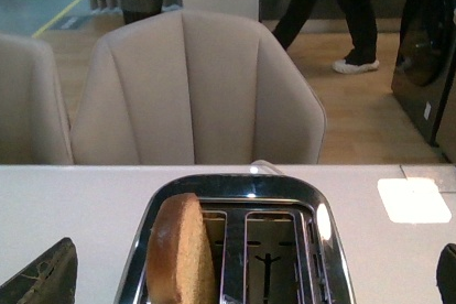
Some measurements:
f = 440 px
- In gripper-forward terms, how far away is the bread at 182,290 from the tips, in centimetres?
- Close to 9.7 centimetres.
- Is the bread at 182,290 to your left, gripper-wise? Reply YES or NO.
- YES
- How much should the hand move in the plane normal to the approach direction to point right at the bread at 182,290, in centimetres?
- It's 2.9 centimetres to the left and 11.5 centimetres down in the gripper's frame.
